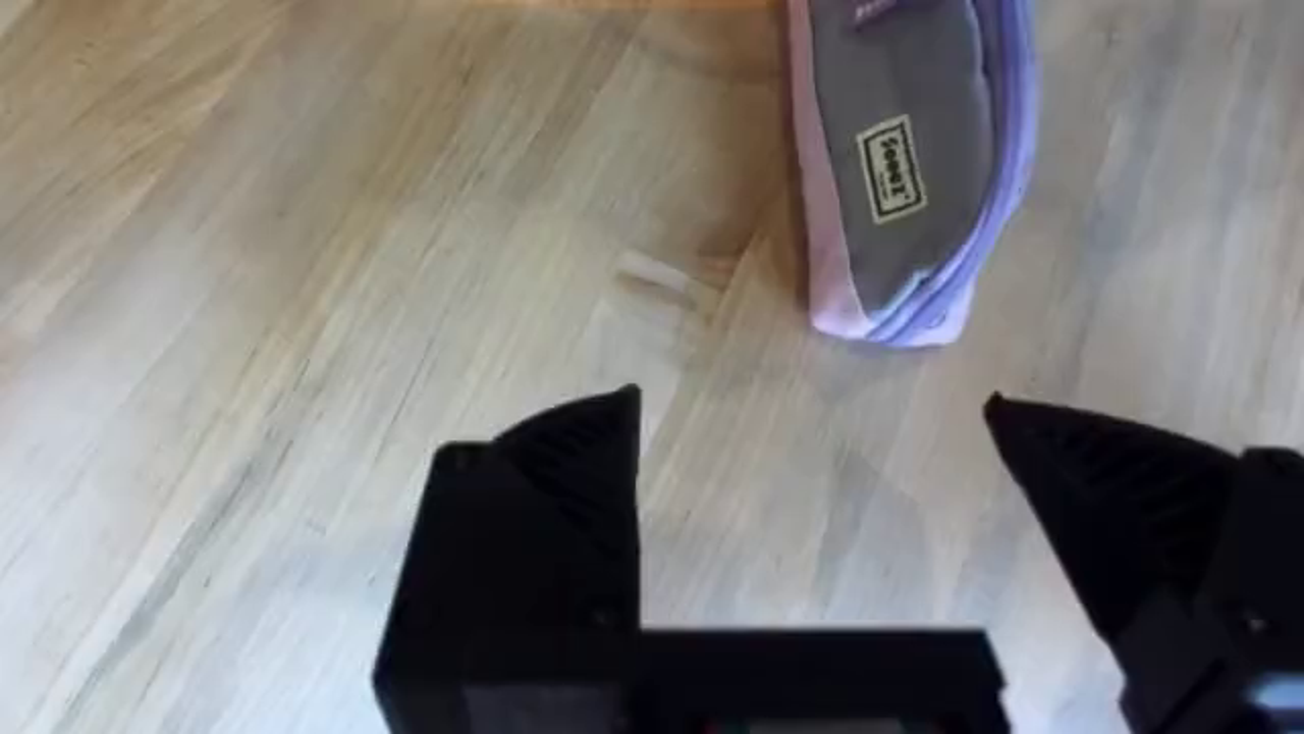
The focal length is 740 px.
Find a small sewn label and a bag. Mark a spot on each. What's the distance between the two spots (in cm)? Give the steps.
Small sewn label: pixel (893, 182), depth ≈ 28.2 cm
Bag: pixel (911, 68), depth ≈ 28.3 cm
Offset in the image plane ≈ 4.4 cm
Depth offset = 28.3 - 28.2 = 0.1 cm
Distance = √(offset in the image plane² + depth offset²) = √(4.4² + 0.1²) = 4.4 cm
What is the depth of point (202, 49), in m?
0.321
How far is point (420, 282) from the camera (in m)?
0.307
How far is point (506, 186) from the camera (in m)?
0.323
